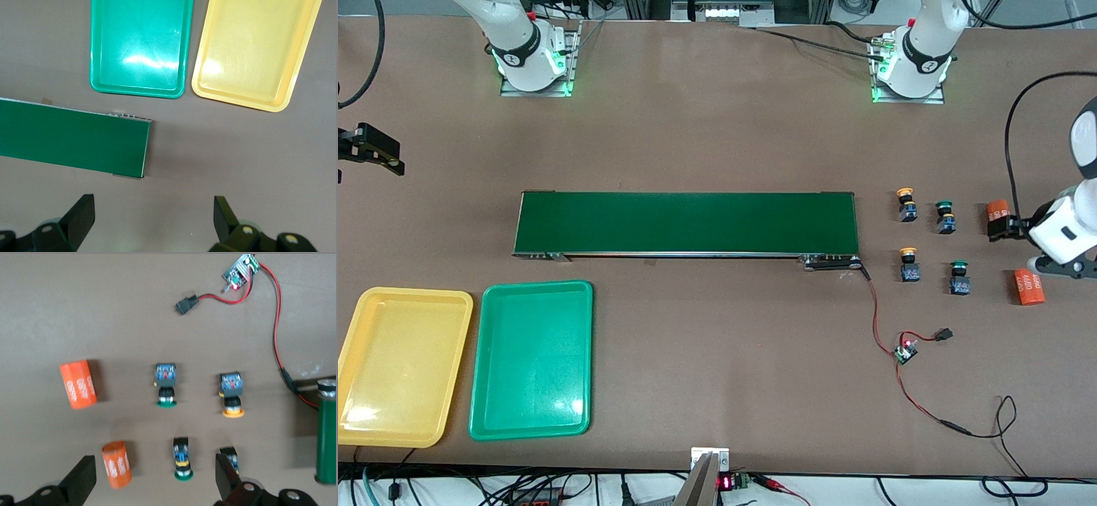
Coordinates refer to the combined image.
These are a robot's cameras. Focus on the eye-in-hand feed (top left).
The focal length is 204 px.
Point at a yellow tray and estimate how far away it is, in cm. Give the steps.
Position in the image: (257, 50)
Opposite edges: (201, 35), (302, 57)
Size in pixels = √((302 − 201)² + (57 − 35)²) = 103 px
Physical size ≈ 26.5 cm
Distance from the camera = focal length × physical size / size in pixels = 204 × 26.5 / 103 = 52.5 cm
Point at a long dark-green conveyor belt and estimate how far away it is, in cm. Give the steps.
Position in the image: (74, 138)
Opposite edges: (67, 165), (76, 110)
Size in pixels = √((76 − 67)² + (165 − 110)²) = 56 px
Physical size ≈ 14.9 cm
Distance from the camera = focal length × physical size / size in pixels = 204 × 14.9 / 56 = 54.3 cm
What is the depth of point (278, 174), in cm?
59.7
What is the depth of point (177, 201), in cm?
62.1
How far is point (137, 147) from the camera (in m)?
0.520
